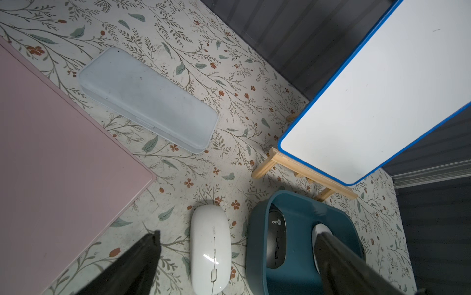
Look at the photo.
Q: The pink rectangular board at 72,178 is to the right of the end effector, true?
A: No.
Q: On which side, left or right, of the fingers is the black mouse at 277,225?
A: Right.
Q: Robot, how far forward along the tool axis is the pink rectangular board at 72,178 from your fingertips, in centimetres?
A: Approximately 10.3 centimetres.
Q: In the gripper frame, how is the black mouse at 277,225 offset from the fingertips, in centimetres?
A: Right: 7.4 centimetres, down: 15.9 centimetres, forward: 13.9 centimetres.
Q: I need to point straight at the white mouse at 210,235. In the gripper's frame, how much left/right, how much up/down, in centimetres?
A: Left: 3.6 centimetres, down: 12.1 centimetres.
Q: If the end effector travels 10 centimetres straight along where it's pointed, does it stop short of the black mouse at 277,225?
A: Yes.
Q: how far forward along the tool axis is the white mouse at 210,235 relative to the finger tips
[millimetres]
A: Approximately 94 millimetres.
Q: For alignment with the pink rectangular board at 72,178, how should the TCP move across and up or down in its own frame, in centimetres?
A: Left: 20.1 centimetres, down: 3.6 centimetres.
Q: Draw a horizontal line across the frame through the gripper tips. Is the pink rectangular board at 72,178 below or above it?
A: Above.
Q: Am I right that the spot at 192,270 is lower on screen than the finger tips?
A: Yes.
